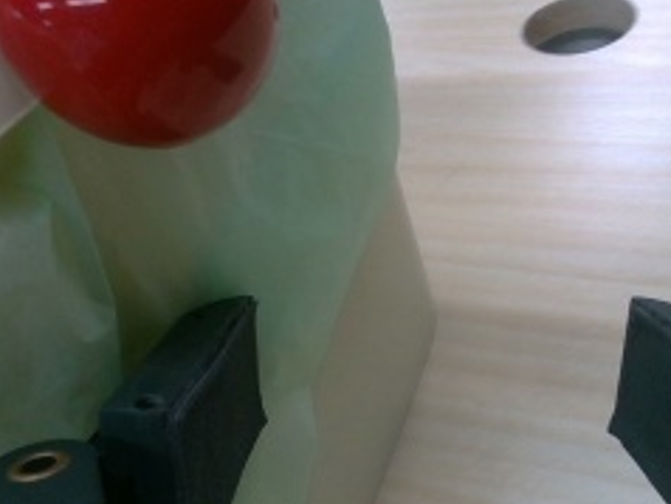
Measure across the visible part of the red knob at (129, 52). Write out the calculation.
Real size ~ 2.8 cm
Edge pixels: (4, 52), (269, 52)
Size in the image = 269 - 4 = 265 px
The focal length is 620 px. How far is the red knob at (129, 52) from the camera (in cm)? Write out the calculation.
Depth = focal length * real size / size in the image = 620 * 2.8 / 265 = 6.6 cm
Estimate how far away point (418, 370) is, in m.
0.186
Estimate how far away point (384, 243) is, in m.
0.163
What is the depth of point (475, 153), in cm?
24.4
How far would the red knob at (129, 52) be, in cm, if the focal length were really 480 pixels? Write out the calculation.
Depth = focal length * real size / size in the image = 480 * 2.8 / 265 = 5.1 cm
